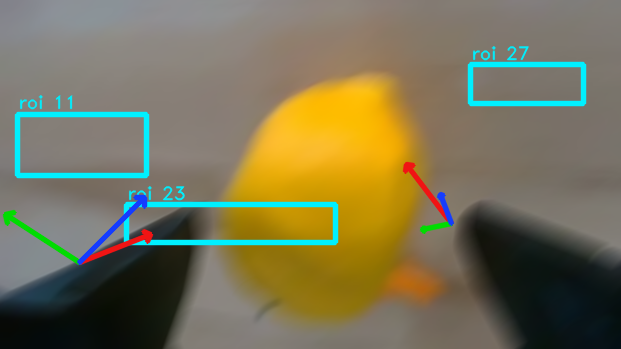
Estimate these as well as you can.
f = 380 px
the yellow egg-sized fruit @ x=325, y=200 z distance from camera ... 8 cm
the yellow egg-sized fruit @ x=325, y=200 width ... 5 cm
